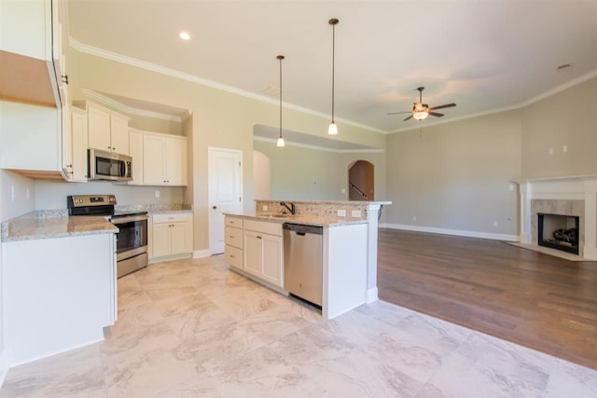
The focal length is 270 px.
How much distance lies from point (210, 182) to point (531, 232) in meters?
6.90

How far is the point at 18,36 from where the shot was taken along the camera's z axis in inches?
53.8

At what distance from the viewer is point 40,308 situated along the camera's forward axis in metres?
1.88

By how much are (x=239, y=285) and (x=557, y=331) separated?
314cm

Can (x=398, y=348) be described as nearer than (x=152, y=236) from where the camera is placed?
Yes

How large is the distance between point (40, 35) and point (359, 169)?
10840mm

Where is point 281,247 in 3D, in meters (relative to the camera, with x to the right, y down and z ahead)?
(-0.19, 0.54, 2.96)

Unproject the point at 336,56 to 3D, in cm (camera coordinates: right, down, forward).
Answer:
(56, -212, 394)

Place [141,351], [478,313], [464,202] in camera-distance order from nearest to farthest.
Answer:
[141,351] < [478,313] < [464,202]

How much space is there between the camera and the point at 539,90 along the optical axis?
5.28 m

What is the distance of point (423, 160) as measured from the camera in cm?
787

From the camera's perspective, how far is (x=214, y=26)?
10.7 ft

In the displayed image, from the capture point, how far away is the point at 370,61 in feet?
13.4

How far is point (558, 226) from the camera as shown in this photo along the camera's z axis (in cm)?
558

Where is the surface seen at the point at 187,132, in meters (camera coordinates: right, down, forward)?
(-2.05, -1.22, 4.88)

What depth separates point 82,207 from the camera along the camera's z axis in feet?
12.5

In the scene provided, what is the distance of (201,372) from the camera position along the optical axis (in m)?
1.74

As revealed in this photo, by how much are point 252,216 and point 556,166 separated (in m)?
6.12

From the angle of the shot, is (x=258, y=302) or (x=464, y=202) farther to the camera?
(x=464, y=202)

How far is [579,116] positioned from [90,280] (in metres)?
7.56

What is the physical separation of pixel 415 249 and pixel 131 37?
232 inches

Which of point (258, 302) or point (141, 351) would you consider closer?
point (141, 351)

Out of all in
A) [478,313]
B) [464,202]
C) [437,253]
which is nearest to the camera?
[478,313]
